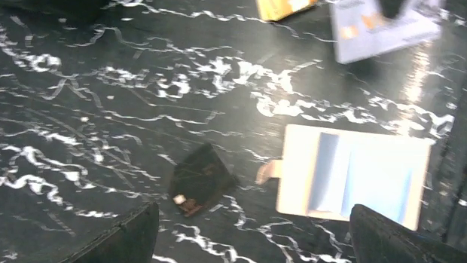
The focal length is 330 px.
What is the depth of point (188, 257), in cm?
42.5
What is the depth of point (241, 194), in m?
0.407
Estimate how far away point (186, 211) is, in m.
0.413
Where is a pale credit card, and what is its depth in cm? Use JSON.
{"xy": [370, 35], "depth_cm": 26.8}
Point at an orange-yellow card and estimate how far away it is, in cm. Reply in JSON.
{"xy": [282, 1], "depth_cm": 37.2}
